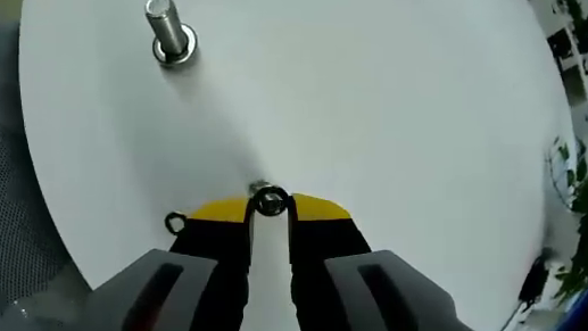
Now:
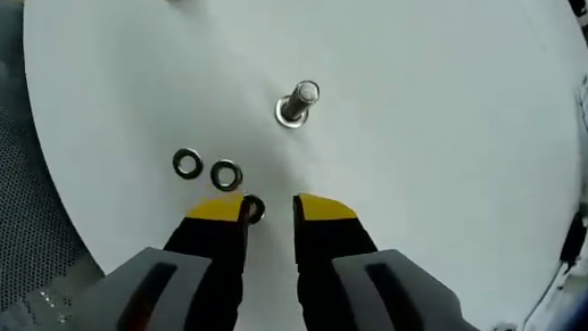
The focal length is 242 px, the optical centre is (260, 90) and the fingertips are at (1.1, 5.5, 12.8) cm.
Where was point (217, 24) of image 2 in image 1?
[214, 98]
